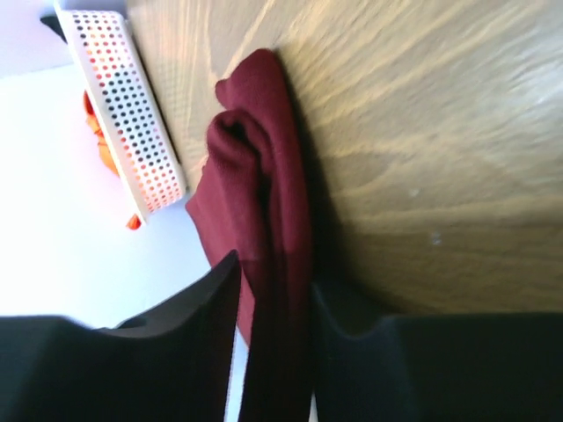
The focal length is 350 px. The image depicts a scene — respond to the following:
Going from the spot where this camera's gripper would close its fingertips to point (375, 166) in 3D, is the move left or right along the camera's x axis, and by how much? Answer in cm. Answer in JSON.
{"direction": "right", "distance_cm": 2.7}

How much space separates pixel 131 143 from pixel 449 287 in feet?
1.600

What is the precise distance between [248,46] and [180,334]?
0.344 ft

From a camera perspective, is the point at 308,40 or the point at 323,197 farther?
the point at 323,197

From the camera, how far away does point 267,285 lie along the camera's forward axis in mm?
115

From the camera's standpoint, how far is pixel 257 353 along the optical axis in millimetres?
116

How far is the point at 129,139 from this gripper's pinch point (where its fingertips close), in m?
0.407

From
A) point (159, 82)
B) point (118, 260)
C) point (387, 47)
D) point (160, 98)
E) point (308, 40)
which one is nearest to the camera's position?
point (387, 47)

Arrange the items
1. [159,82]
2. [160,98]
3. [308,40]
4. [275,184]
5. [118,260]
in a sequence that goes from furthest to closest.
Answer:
1. [118,260]
2. [160,98]
3. [159,82]
4. [275,184]
5. [308,40]

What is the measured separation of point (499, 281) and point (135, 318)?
7.7cm

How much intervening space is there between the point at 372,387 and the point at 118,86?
1.662ft

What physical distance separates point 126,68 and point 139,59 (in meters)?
0.050

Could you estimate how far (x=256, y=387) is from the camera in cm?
11.5

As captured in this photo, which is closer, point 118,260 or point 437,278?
point 437,278

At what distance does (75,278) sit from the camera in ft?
2.097

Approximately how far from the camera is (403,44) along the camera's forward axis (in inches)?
2.46

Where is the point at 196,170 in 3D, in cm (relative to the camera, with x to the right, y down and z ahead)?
(-9.5, -4.7, 38.2)

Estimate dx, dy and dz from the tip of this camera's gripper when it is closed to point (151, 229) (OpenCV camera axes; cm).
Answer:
(-25.3, 1.3, 53.2)

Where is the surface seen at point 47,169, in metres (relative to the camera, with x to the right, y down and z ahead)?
(-0.405, -0.076, 0.589)

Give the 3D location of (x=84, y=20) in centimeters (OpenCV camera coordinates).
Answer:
(-24.5, -23.7, 42.3)

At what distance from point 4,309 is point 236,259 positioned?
0.680 metres

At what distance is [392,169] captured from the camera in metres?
0.078

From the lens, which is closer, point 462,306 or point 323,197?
point 462,306

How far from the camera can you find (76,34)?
0.419m

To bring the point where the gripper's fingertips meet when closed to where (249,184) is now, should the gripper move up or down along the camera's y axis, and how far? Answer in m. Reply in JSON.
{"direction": "up", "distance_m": 0.029}

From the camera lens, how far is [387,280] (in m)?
0.095

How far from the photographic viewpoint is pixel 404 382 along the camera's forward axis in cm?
3.1
